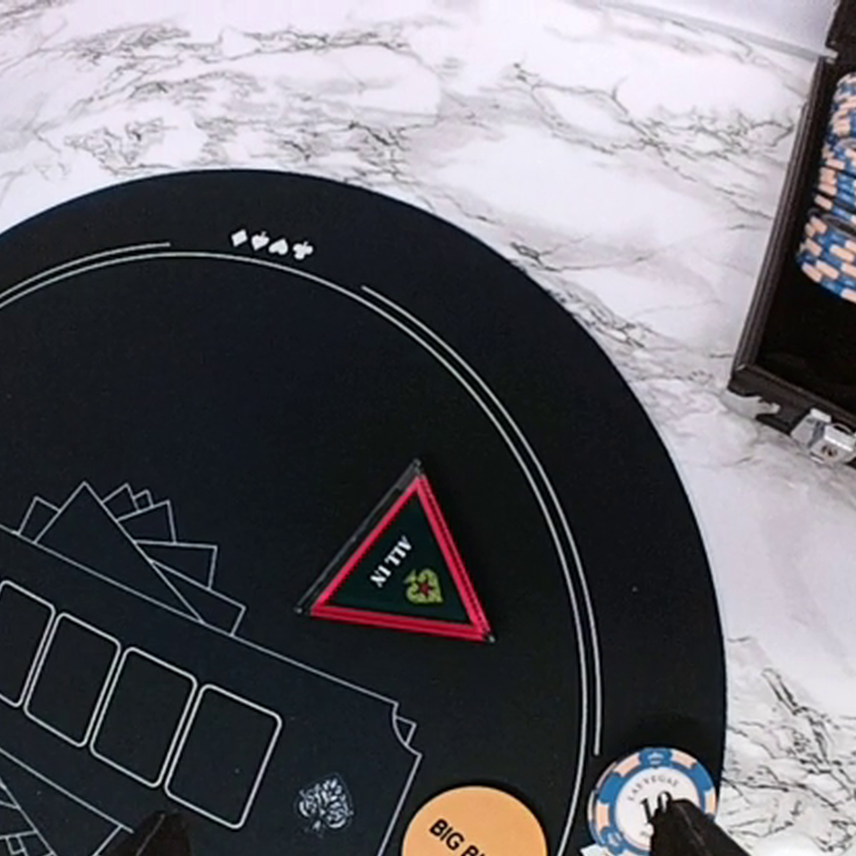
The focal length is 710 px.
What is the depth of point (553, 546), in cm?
24.9
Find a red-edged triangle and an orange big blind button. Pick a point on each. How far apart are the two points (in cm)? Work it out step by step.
Red-edged triangle: pixel (398, 577), depth ≈ 24.7 cm
Orange big blind button: pixel (476, 846), depth ≈ 22.0 cm
Offset across the image ≈ 9.3 cm
Depth offset = 24.7 − 22.0 = 2.7 cm
Straight-line distance = √(offset across the image² + depth offset²) = √(9.3² + 2.7²) = 9.7 cm
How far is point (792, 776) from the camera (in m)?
0.217
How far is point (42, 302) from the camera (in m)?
0.309
